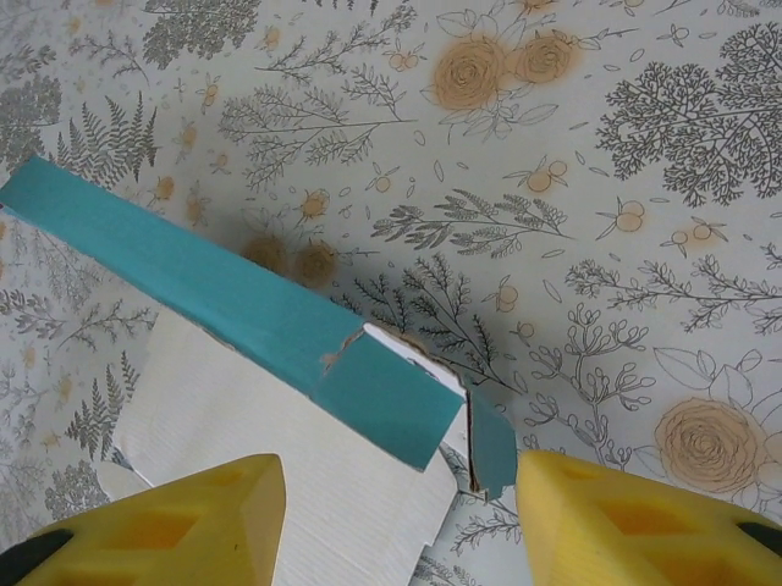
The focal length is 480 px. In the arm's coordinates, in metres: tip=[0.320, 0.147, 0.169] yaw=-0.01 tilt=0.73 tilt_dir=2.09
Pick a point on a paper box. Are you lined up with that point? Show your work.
Paper box: pixel (244, 427)
Where the gripper would land if it went straight down: (530, 413)
Offset right in the image ~ -0.178 m
Offset up in the image ~ -0.011 m
Image right, in the arm's axes = (cos(yaw), sin(yaw)) = (cos(-0.01), sin(-0.01)) = (1.000, -0.010)
Image up, in the arm's axes = (-sin(yaw), cos(yaw)) = (0.010, 1.000)
Move = offset right * image right + offset up * image up = -0.178 * (1.000, -0.010) + (-0.011) * (0.010, 1.000) = (-0.178, -0.009) m
Goal = tip + move = (0.320, 0.147) + (-0.178, -0.009) = (0.142, 0.138) m
Length of the move = sqrt((-0.178)**2 + (-0.009)**2) = 0.178 m
Lined up (within 0.02 m)? 0.178 >= 0.02, so no
